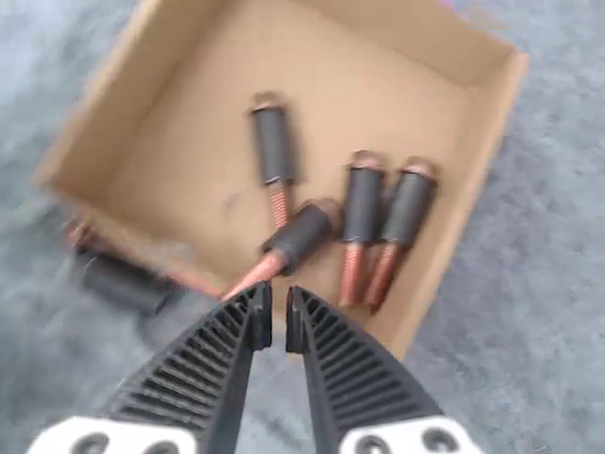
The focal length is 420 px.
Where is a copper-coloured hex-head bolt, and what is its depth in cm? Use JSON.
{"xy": [412, 196], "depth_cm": 20.7}
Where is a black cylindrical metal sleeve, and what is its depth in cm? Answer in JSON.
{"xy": [362, 205], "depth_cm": 20.3}
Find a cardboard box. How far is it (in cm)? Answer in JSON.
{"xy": [393, 78], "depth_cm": 23.2}
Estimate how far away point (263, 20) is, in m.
0.232
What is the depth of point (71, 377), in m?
0.191
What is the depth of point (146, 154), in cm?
21.2
